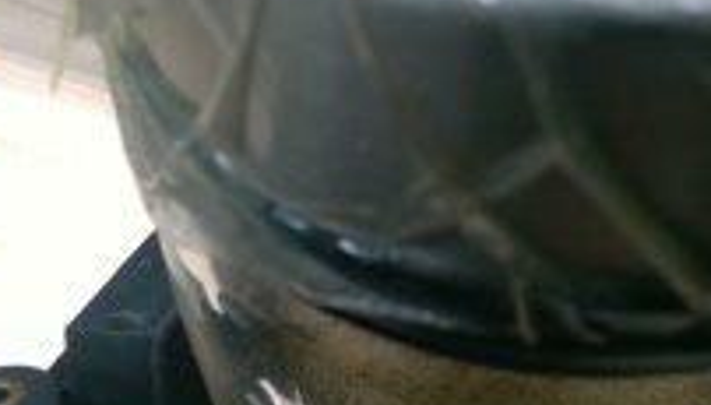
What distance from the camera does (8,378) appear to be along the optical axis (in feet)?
0.231

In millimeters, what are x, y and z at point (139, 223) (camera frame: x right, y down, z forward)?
(-56, 5, 204)

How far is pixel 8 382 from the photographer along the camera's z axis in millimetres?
70

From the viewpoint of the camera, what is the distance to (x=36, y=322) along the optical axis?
0.181 meters

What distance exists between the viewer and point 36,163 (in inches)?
8.60

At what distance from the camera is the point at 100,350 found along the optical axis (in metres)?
0.073

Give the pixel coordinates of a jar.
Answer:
[498, 177]

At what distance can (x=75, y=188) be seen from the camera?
0.212 meters

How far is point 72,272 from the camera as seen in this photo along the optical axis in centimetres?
19.1

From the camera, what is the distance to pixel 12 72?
24.9cm

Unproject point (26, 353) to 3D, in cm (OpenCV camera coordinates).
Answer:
(-7.2, 3.3, 17.4)
